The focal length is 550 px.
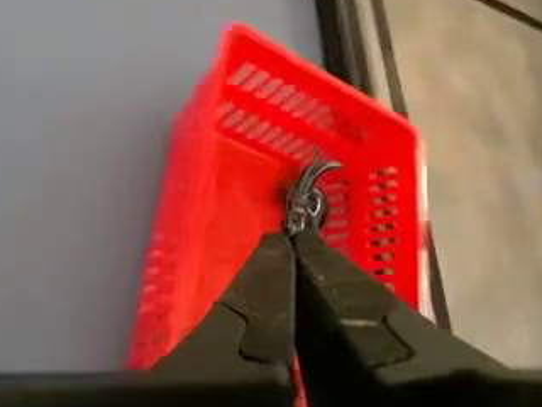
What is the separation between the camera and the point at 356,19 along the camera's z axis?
33.3 cm

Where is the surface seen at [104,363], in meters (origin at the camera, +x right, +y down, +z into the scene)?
(-0.061, 0.058, 0.199)

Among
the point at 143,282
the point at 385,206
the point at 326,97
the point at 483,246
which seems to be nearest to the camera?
the point at 143,282

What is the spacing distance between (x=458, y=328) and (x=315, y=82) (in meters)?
1.586

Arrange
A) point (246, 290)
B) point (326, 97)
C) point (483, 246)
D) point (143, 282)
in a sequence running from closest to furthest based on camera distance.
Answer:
point (246, 290) < point (143, 282) < point (326, 97) < point (483, 246)

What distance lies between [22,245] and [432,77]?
1.941 meters

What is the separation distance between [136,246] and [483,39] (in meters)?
2.388

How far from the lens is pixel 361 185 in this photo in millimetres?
273

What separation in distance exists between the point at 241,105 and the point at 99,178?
69 millimetres

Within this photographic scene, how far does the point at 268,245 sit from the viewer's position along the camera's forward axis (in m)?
0.099

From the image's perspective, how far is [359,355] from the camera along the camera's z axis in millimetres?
63

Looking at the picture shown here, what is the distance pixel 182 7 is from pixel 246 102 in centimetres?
7.0

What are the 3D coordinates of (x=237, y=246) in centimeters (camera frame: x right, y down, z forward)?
(-1.5, 1.9, 25.0)

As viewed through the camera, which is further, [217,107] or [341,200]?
[341,200]

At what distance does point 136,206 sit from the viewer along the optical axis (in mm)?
224

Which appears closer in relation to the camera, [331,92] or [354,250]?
[331,92]

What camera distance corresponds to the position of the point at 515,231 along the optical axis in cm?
202.3

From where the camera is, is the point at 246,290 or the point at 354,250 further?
the point at 354,250

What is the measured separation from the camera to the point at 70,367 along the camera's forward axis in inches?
7.55

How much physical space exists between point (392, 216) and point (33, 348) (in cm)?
16.1

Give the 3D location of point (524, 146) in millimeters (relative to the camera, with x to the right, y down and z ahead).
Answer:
(1007, -230, 2257)

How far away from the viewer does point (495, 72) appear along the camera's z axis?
2.283 m

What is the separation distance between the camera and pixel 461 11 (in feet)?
7.369
